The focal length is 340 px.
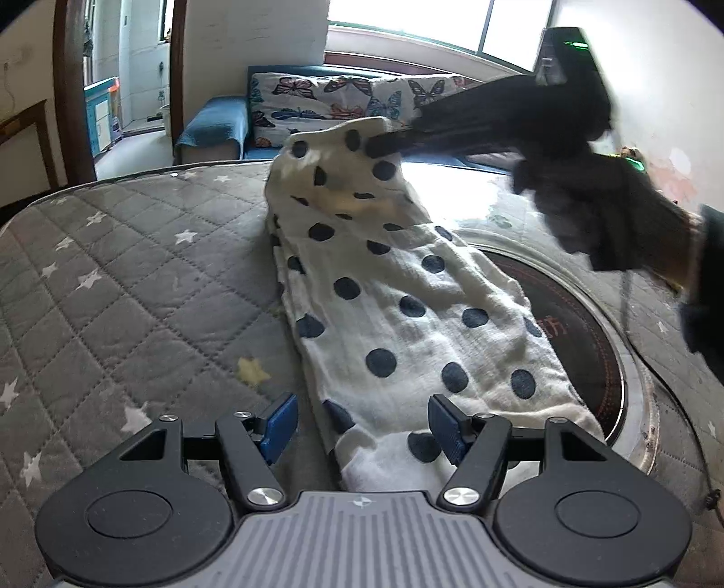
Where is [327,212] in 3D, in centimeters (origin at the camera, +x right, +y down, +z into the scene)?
(-3.1, -9.4, 28.2)

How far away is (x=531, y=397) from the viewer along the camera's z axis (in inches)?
7.12

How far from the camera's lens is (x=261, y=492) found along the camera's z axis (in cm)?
6.3

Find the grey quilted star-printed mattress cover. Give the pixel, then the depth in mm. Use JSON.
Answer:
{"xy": [113, 281], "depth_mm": 214}

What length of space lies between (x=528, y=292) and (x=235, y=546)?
1.017 feet

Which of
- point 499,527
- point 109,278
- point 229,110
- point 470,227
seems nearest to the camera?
point 499,527

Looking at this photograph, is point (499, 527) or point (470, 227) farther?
point (470, 227)

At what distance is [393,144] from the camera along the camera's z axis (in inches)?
8.47

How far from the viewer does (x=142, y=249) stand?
24.5cm

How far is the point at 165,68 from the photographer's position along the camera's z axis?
2.30 meters

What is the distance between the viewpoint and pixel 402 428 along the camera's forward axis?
16.3 cm

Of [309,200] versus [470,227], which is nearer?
[309,200]

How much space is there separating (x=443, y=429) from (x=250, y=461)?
0.227ft

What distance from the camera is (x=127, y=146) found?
210.6 centimetres

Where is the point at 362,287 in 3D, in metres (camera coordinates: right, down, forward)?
(-0.001, -0.023, 0.236)

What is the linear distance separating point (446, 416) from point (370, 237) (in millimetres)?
189

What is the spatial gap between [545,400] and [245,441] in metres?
0.17

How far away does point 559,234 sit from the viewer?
0.651 ft
